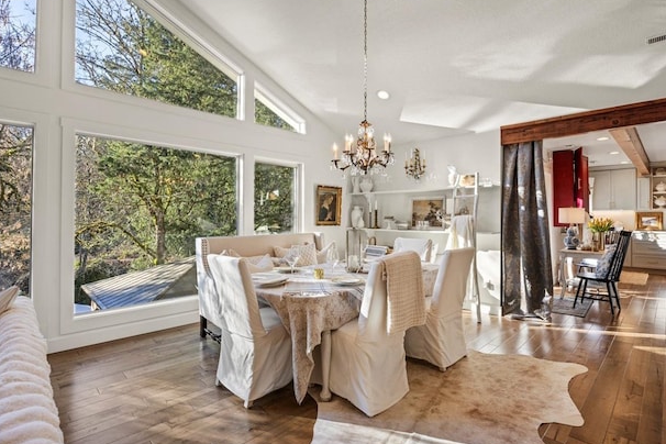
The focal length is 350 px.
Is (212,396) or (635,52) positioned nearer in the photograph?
(212,396)

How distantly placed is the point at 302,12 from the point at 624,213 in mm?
8898

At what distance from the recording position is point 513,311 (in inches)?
182

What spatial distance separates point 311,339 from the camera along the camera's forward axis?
2308mm

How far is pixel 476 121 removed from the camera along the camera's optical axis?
4.67 m

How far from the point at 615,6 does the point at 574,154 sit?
4308mm

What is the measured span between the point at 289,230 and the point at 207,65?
256 cm

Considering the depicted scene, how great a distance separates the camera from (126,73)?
388cm

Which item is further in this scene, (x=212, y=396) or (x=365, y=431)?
(x=212, y=396)

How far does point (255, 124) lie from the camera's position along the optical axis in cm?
491

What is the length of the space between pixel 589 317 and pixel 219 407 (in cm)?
464

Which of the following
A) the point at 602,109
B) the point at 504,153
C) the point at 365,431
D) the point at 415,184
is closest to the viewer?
the point at 365,431

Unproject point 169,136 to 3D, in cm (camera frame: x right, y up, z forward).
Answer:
(-191, 100, 412)

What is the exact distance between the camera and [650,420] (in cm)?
225

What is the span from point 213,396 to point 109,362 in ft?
4.12

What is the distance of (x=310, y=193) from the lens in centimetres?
566

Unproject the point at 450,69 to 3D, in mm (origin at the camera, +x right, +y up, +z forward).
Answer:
(1285, 1674, 3851)

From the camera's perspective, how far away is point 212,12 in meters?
3.99

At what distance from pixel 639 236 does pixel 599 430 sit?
7.89 metres

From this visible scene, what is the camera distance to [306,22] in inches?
146

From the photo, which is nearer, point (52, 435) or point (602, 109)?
point (52, 435)

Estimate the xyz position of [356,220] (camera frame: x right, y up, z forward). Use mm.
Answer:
(409, 31, 6121)

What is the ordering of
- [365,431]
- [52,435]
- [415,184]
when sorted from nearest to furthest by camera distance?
1. [52,435]
2. [365,431]
3. [415,184]
